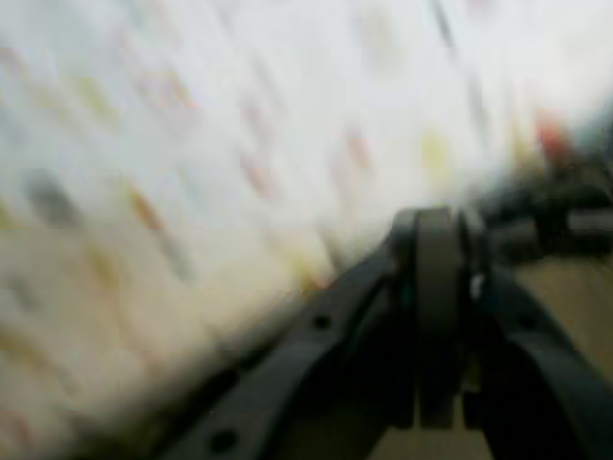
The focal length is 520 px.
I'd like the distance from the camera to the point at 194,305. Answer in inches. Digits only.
7.6
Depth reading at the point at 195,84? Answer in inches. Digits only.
7.1
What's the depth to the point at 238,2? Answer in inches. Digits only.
6.7
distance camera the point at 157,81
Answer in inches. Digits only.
7.2
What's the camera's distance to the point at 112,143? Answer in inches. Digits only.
7.6
